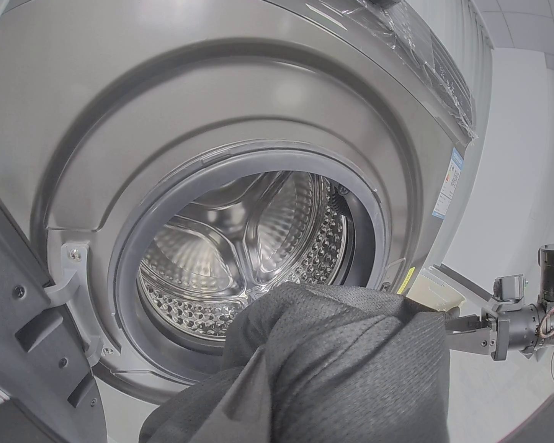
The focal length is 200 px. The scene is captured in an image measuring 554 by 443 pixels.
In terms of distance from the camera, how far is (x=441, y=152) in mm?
220

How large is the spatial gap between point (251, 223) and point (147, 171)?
1.196 feet

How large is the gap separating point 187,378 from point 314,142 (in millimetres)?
302

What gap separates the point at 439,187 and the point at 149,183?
358mm

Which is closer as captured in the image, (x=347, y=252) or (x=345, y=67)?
(x=345, y=67)

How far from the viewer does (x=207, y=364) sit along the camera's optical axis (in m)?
0.23

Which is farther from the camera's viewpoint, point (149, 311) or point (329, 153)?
point (149, 311)

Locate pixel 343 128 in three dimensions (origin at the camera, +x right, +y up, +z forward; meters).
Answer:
(0.058, 0.083, 0.164)

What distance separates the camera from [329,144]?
0.538 feet

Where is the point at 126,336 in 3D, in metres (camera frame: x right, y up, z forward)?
(-0.147, -0.107, 0.143)

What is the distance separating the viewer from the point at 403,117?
0.17 metres

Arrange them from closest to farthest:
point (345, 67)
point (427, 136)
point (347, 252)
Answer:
point (345, 67), point (427, 136), point (347, 252)

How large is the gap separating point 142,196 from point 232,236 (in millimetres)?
355

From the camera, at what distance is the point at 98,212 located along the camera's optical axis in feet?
0.37

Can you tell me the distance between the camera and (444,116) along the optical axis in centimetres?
19.6

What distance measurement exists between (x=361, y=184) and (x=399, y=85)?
0.362 ft

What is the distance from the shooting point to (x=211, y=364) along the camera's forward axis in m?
0.24

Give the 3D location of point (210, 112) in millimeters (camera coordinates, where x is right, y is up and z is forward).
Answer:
(-44, 74, 122)

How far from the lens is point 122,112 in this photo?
9.8cm

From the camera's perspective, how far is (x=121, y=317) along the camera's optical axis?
137 mm

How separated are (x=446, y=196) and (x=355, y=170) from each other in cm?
22.6

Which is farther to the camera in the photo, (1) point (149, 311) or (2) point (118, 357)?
(1) point (149, 311)

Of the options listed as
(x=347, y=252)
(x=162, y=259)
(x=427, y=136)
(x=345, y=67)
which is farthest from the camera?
(x=162, y=259)
